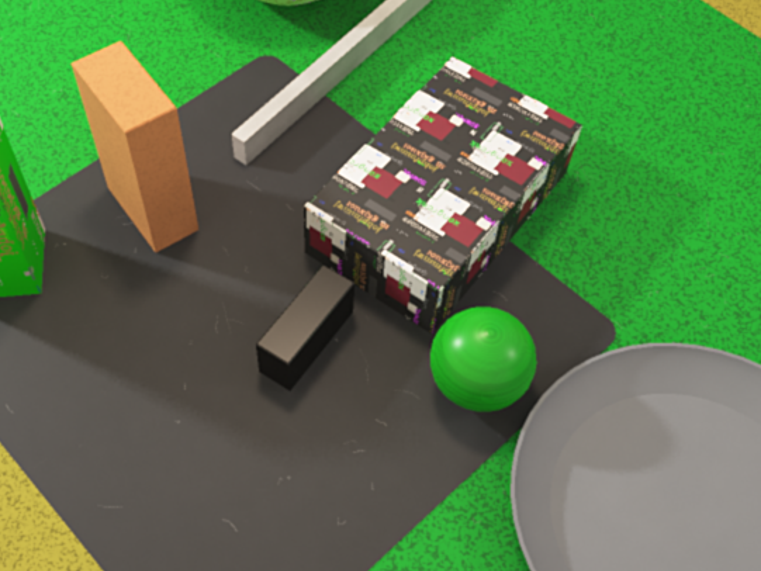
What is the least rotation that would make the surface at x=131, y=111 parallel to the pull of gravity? 90 deg.
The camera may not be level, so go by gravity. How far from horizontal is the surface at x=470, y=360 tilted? 38 deg.
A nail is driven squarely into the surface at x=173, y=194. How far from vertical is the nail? 90 deg.
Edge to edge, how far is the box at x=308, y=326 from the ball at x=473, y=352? 2 inches.
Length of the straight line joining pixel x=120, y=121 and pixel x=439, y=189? 7 inches.
